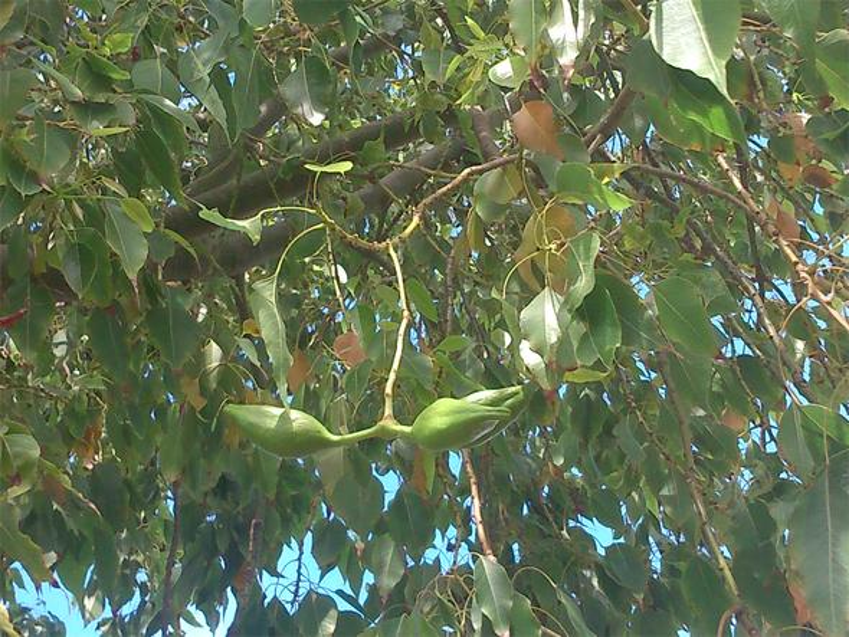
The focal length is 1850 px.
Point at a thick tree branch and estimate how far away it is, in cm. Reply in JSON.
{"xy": [287, 183], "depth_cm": 143.9}
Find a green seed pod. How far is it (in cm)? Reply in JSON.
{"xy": [279, 429], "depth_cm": 78.7}
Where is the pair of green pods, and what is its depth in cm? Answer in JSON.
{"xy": [423, 429], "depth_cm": 76.4}
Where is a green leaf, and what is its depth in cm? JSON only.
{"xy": [271, 328], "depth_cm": 83.9}
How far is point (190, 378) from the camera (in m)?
1.244
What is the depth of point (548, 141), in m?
0.965
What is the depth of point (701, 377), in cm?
103.2
